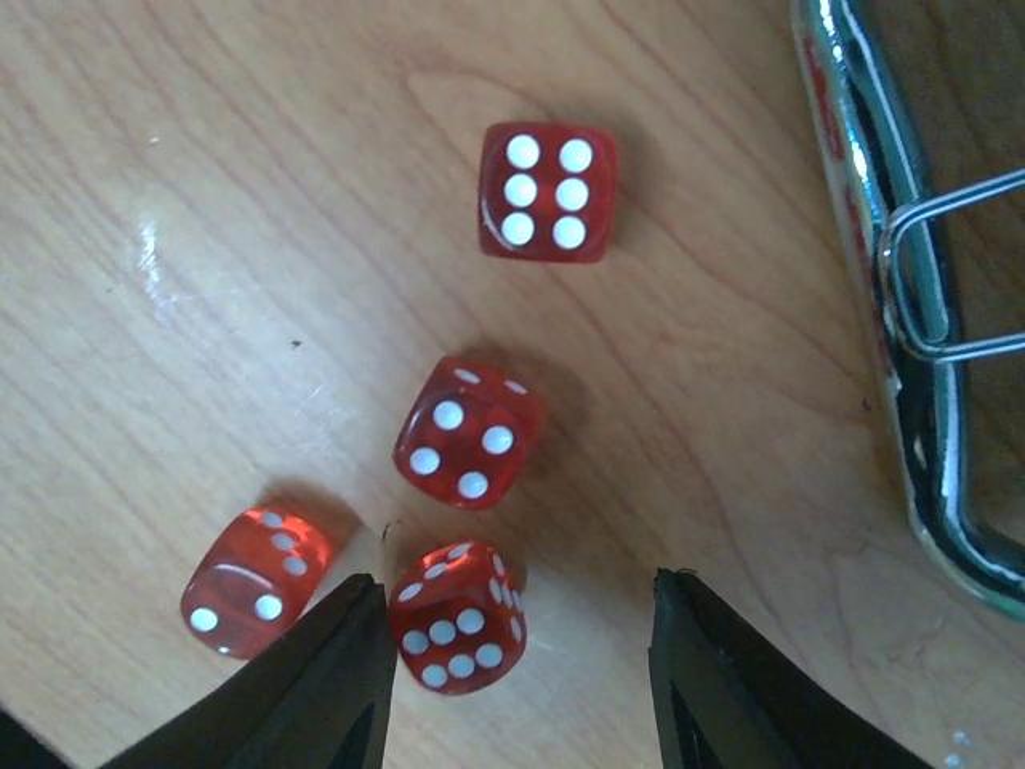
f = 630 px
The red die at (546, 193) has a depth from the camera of 3 inches.
